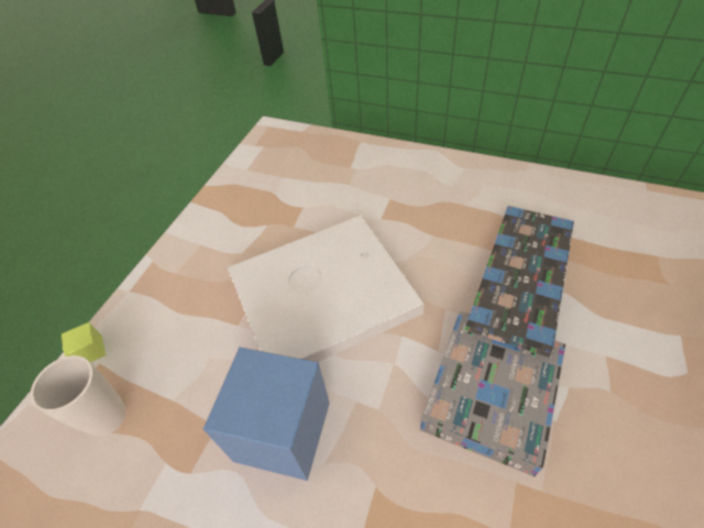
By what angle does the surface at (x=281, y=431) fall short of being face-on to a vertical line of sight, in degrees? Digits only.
0
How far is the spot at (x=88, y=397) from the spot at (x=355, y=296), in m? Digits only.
0.235
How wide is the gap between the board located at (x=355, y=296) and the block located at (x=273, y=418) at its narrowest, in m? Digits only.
0.008
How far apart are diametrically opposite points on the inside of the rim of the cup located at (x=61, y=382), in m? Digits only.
0.041
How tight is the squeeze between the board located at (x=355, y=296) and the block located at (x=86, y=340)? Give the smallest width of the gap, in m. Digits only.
0.135
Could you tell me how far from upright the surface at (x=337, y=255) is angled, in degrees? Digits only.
90
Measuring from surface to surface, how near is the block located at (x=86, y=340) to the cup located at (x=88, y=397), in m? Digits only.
0.042
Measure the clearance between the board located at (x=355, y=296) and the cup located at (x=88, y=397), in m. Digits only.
0.122
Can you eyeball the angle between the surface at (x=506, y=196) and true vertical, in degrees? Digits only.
90
